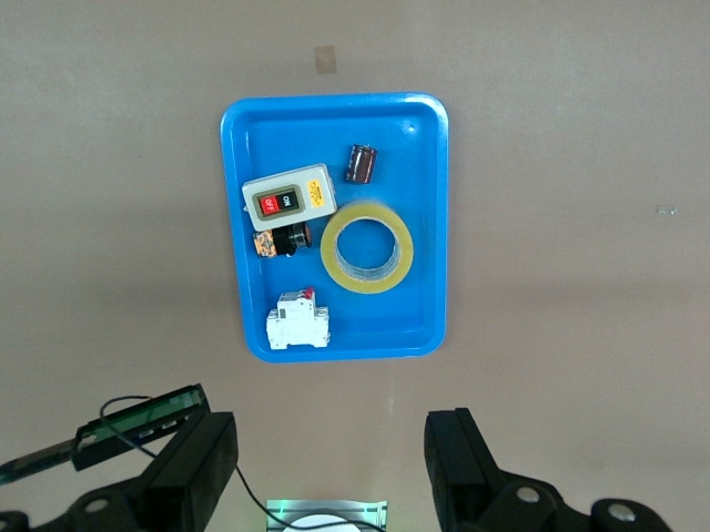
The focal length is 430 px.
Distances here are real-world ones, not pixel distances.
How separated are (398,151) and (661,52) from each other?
0.33m

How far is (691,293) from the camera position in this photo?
23.32 inches

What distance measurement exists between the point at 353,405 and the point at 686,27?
0.63 metres

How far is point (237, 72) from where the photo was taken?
1.638 ft

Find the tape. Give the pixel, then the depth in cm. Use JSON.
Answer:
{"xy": [330, 249], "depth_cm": 51.5}

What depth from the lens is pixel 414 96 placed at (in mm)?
487

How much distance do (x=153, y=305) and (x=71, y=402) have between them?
0.21 m

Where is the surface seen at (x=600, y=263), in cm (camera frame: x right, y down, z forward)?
(32.7, -1.0, 57.7)

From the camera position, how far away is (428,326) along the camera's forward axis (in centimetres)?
58.1

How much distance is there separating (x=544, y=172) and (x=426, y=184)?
0.15 metres

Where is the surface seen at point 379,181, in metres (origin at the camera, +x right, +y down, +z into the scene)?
(0.027, -0.112, 0.540)

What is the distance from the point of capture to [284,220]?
499 millimetres

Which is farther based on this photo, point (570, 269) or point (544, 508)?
point (570, 269)

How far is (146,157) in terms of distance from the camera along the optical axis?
52.4cm

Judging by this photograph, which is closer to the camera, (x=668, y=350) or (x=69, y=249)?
(x=69, y=249)

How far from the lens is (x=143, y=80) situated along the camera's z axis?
1.637 feet

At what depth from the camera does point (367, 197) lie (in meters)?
0.55

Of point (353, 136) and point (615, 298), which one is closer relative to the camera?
point (353, 136)
